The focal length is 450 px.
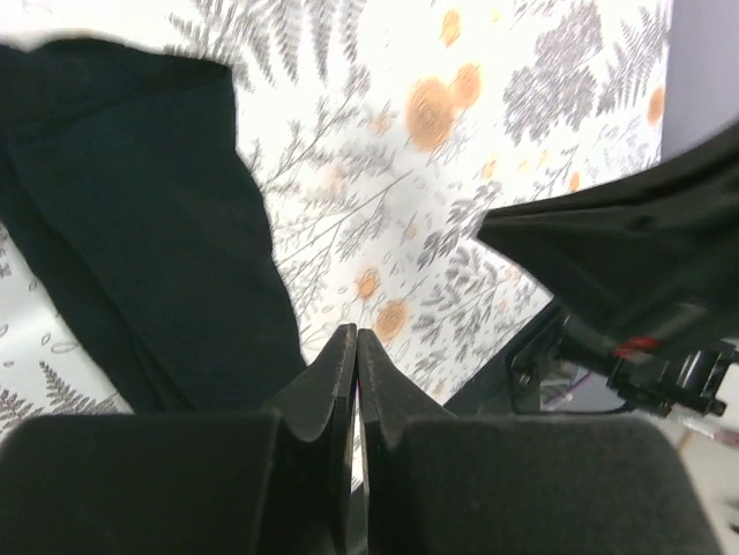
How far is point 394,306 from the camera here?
0.323 metres

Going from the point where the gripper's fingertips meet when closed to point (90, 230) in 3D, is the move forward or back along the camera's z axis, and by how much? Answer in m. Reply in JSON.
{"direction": "forward", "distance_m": 0.026}

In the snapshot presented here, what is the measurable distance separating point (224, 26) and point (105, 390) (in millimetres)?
178

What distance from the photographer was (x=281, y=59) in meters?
0.224

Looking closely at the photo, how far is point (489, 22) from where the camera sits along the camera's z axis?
306 mm

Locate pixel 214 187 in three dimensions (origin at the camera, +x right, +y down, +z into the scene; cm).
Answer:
(-6.7, -4.3, 20.6)

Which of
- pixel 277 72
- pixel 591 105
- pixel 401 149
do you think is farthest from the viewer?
pixel 591 105

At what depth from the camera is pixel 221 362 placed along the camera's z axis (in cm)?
22.7

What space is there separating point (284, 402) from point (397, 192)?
0.231 m

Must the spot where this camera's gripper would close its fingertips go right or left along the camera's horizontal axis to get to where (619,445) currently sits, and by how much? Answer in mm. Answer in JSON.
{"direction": "right", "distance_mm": 20}

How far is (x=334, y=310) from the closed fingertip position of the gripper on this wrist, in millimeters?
140

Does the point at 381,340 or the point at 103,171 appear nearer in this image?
the point at 103,171

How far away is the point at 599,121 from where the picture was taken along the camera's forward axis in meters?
0.436

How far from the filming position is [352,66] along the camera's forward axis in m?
0.250

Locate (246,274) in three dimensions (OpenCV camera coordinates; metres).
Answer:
(-0.056, -0.004, 0.225)

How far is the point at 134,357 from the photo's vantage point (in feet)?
0.666

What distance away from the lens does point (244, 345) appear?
234mm

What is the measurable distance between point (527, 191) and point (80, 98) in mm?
333

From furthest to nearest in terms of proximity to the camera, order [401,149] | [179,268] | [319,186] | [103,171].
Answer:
[401,149] → [319,186] → [179,268] → [103,171]

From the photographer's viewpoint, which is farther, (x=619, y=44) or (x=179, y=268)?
(x=619, y=44)

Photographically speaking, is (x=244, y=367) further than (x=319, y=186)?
No

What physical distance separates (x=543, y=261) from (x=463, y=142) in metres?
0.137

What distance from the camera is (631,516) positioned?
0.029 m

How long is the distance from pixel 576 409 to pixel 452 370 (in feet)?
0.997

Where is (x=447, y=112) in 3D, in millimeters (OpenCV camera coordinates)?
(59, -114, 305)

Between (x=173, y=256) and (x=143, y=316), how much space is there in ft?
0.094

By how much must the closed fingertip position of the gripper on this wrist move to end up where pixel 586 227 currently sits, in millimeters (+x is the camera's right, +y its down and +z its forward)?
(97, -41, 42)
